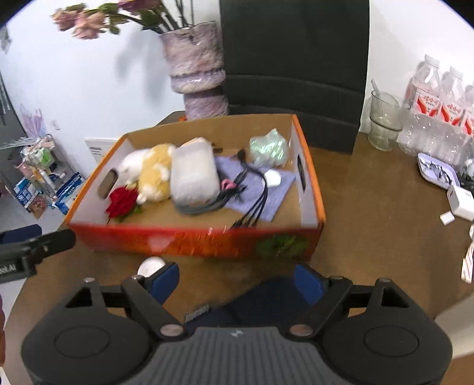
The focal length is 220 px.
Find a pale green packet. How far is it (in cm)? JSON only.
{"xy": [268, 147], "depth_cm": 30.5}
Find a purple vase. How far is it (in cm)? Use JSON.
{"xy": [196, 65], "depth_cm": 33.9}
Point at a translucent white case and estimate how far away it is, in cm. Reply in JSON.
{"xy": [193, 173], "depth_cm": 27.3}
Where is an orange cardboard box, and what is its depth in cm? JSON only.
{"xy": [189, 238], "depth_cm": 21.5}
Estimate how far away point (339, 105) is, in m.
0.297
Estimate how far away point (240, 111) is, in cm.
39.1
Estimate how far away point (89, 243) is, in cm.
26.1
